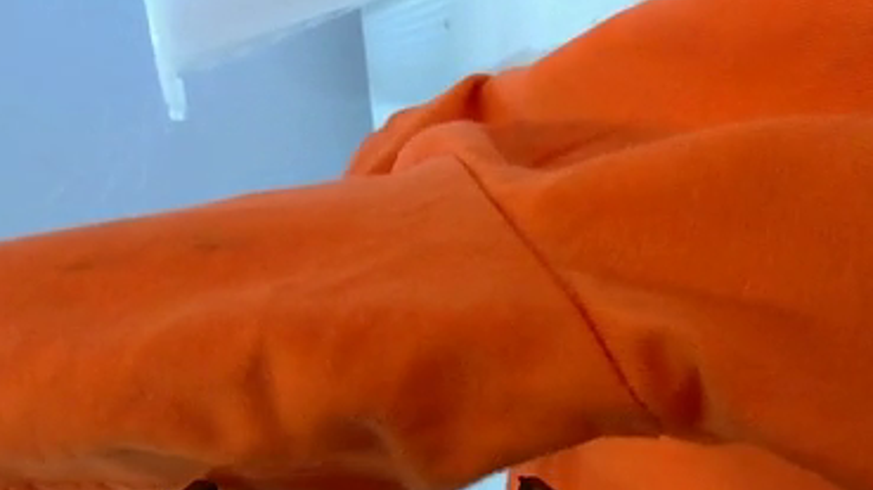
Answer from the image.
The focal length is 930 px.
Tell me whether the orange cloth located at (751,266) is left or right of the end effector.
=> Right, I think.
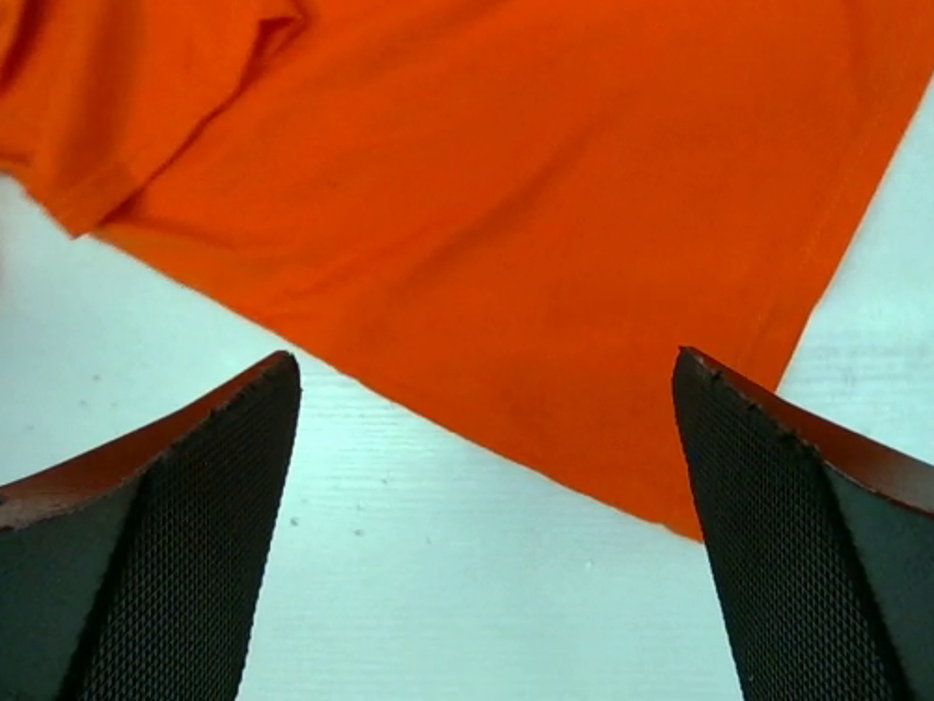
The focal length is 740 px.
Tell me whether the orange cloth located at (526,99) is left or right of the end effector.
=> Right, I think.
